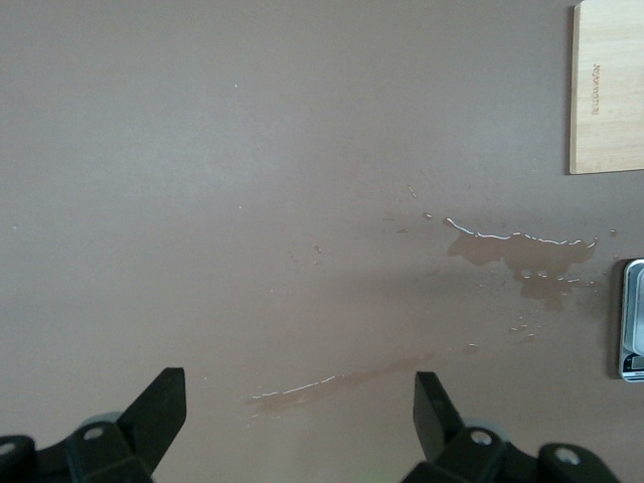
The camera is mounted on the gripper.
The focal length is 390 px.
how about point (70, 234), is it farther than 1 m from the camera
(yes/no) no
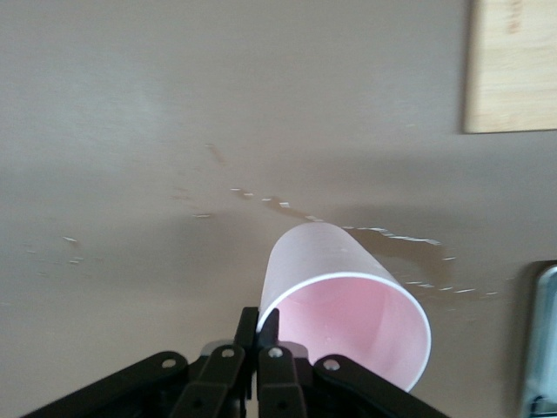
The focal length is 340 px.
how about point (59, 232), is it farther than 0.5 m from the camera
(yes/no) no
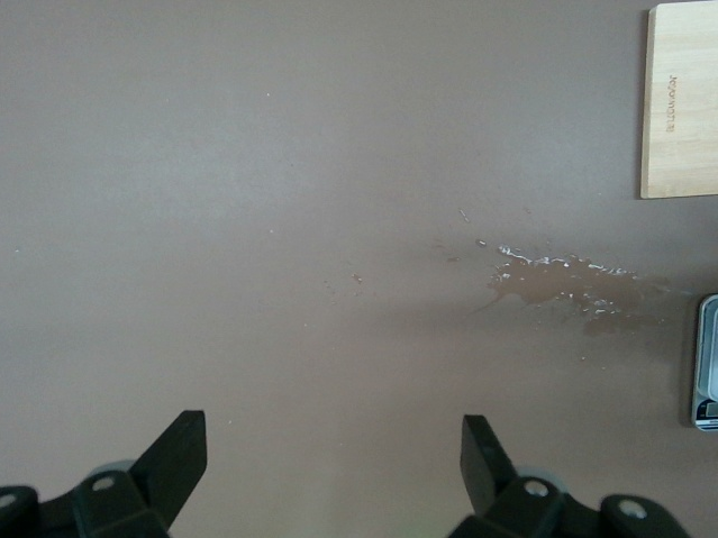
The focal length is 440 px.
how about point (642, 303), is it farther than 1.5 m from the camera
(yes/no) no
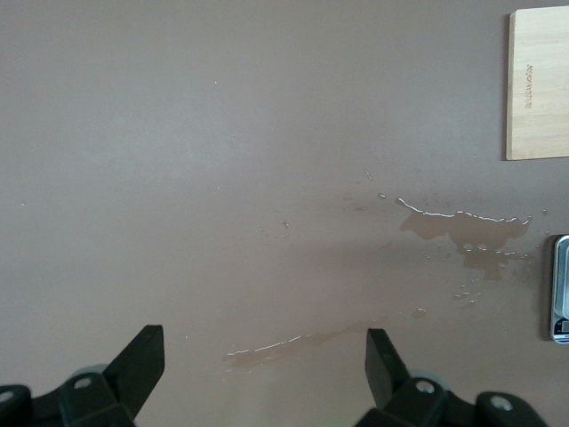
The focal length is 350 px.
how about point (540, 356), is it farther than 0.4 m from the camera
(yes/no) yes
